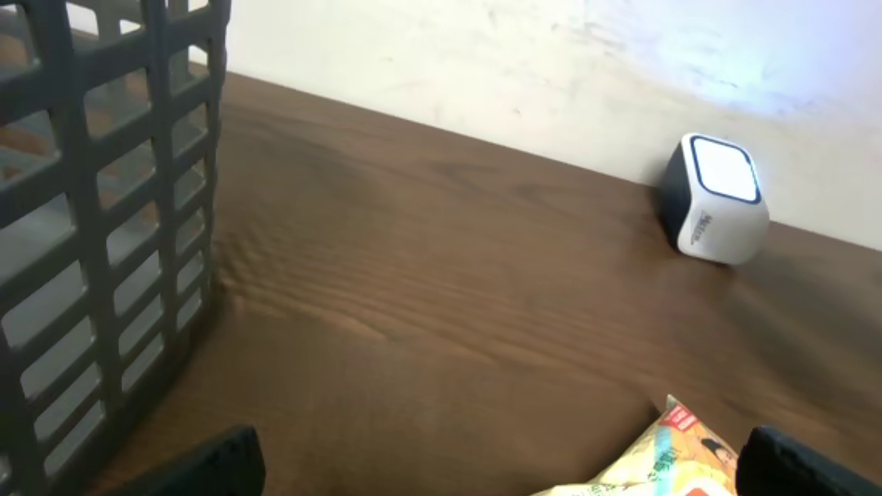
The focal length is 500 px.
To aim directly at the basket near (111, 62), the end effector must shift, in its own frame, up.
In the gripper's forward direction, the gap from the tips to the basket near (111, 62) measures 7 centimetres.
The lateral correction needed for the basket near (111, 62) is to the left.
